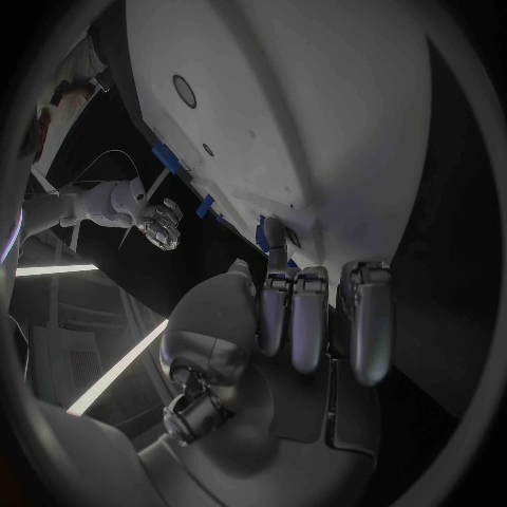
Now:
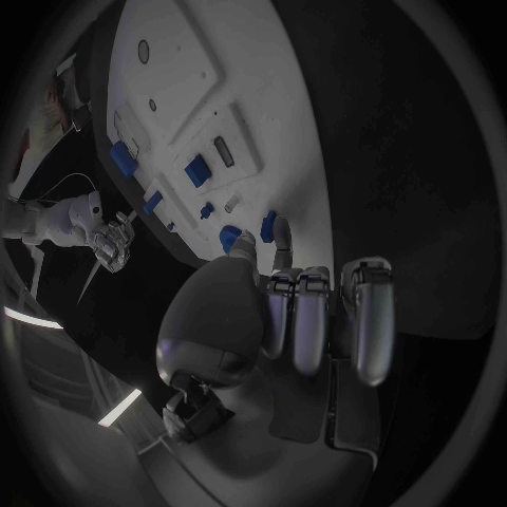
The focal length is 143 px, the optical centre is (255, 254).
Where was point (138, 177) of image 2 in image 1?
[184, 165]
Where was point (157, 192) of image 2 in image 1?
[209, 196]
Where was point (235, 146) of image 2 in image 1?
[306, 245]
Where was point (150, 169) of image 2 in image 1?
[200, 171]
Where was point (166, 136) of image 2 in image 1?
[225, 179]
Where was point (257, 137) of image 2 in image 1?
[328, 247]
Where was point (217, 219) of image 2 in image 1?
hidden
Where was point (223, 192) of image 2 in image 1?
hidden
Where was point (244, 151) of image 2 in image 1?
[314, 254]
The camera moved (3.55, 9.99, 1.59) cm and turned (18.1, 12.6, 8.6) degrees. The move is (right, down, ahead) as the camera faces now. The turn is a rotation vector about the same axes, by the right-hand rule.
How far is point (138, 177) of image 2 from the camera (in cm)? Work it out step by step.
Same point in image 1: (184, 165)
Lens distortion: too large to triangulate
Depth ≈ 25.3 cm
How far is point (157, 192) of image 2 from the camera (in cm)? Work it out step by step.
Same point in image 1: (209, 196)
Lens distortion: too large to triangulate
Depth ≈ 21.6 cm
